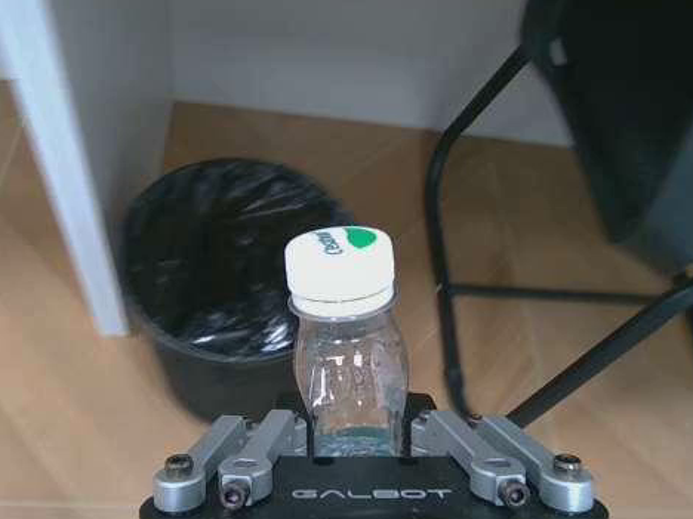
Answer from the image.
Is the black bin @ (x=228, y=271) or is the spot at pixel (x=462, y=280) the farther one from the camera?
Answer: the spot at pixel (x=462, y=280)
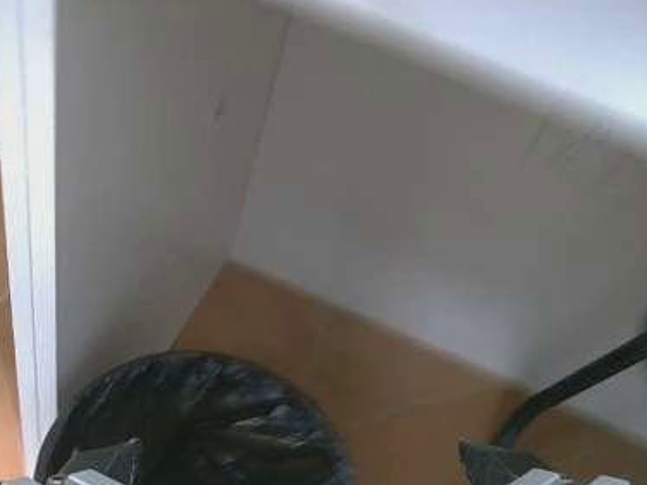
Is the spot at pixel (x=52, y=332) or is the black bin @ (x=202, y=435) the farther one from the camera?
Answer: the black bin @ (x=202, y=435)
